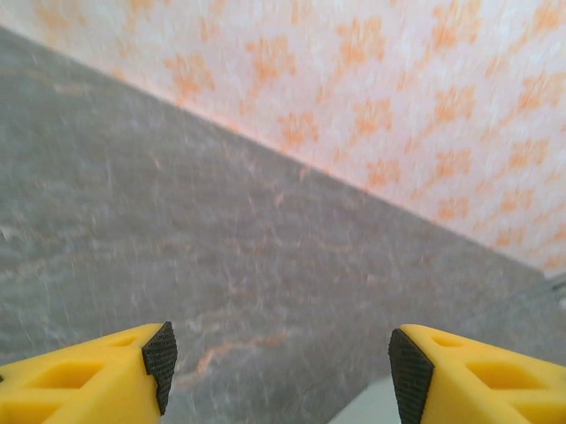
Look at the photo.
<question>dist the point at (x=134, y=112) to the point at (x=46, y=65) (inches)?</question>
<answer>4</answer>
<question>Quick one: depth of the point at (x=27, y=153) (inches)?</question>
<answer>11</answer>
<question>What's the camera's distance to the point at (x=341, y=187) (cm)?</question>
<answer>48</answer>
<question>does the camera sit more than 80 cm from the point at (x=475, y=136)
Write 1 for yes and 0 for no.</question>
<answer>0</answer>
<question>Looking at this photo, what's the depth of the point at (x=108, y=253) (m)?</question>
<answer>0.26</answer>
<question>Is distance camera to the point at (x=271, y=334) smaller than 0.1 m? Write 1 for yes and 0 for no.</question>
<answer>0</answer>
